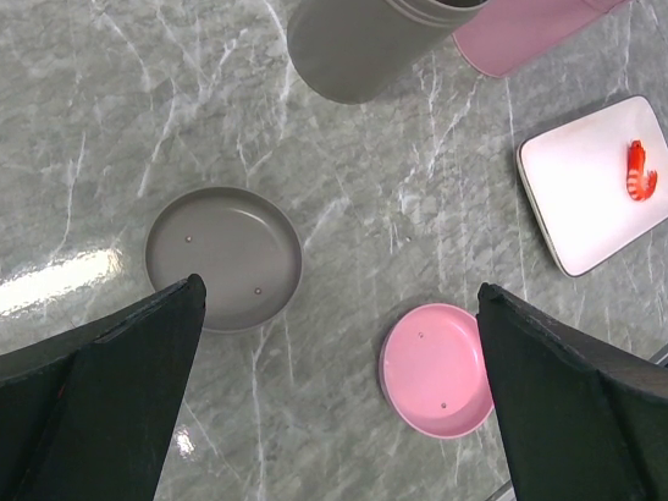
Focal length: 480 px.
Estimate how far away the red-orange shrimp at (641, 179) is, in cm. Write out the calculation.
Real span ≈ 7.0 cm
Opposite edges: (641, 143), (641, 201)
Span in the image = 201 - 143 = 58 px
Depth = focal length * real span / span in the image = 480 * 7.0 / 58 = 57.9 cm
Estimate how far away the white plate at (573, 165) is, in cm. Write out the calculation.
Real span ≈ 15.3 cm
Opposite edges: (576, 119), (628, 244)
Span in the image = sqrt((628 - 576)^2 + (244 - 119)^2) = 135 px
Depth = focal length * real span / span in the image = 480 * 15.3 / 135 = 54.4 cm
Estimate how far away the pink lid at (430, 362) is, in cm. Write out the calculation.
Real span ≈ 11.1 cm
Opposite edges: (419, 307), (446, 438)
Span in the image = sqrt((446 - 419)^2 + (438 - 307)^2) = 134 px
Depth = focal length * real span / span in the image = 480 * 11.1 / 134 = 39.8 cm
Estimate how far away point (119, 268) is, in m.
0.337
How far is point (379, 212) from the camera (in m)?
0.436
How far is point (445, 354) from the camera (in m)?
0.435
